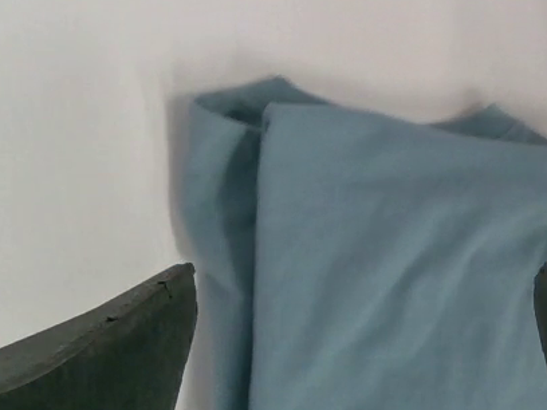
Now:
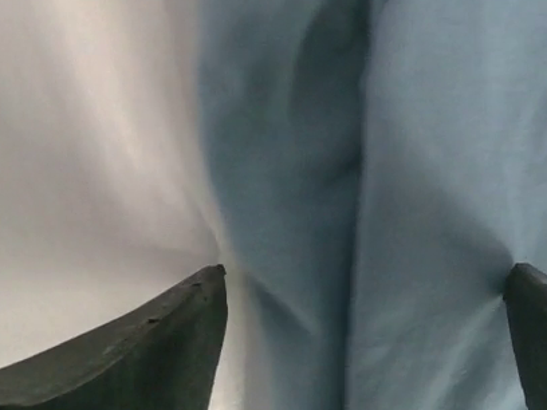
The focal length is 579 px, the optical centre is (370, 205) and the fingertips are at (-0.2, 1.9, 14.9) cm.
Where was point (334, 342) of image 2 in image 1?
[249, 299]
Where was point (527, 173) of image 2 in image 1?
[343, 220]
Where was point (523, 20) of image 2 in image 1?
[328, 150]
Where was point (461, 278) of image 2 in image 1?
[313, 266]
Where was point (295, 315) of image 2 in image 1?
[225, 287]
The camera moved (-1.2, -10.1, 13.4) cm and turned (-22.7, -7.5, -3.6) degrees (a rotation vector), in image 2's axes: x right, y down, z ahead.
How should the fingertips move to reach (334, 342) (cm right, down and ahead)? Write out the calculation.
Same point in image 1: (249, 299)
Lens distortion: small
Without the rotation = (249, 299) rotated by (22.7, 7.5, 3.6) degrees = (328, 61)
Shift in y = 61 - 342 = -281 px
Pixels from centre = 61 - 205 = -144 px
Depth = (focal length · move down - pixels from centre · move ahead) / shift = (579 · (-10.1) - (-144) · 13.4) / (-281) = (-5847.9 - (-1929.6)) / (-281) = -3918.3 / (-281) = 13.9 cm
Right of the camera = (x - centre x) · depth / focal length = (334 - 370) · 13.9 / 579 = -0.9 cm
Down from the camera = (y - centre y) · depth / focal length = (342 - 205) · 13.9 / 579 = 3.3 cm
From the fingertips = (right, down, depth) - fingertips = (-0.9, 3.3, 13.9) - (-0.2, 1.9, 14.9) = (-0.7, 1.4, -1.0) cm
Between the fingers? yes
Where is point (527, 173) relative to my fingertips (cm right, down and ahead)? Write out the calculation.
Same point in image 1: (343, 220)
Lens distortion: small
Without the rotation = (343, 220) rotated by (22.7, 7.5, 3.6) degrees = (427, -20)
Shift in y = -20 - 173 = -193 px
Pixels from centre = -20 - 205 = -225 px
Depth = (focal length · move down - pixels from centre · move ahead) / shift = (579 · (-10.1) - (-225) · 13.4) / (-193) = (-5847.9 - (-3015)) / (-193) = -2832.9 / (-193) = 14.7 cm
Right of the camera = (x - centre x) · depth / focal length = (527 - 370) · 14.7 / 579 = 4.0 cm
Down from the camera = (y - centre y) · depth / focal length = (173 - 205) · 14.7 / 579 = -0.8 cm
From the fingertips = (right, down, depth) - fingertips = (4.0, -0.8, 14.7) - (-0.2, 1.9, 14.9) = (4.2, -2.7, -0.2) cm
Between the fingers? no
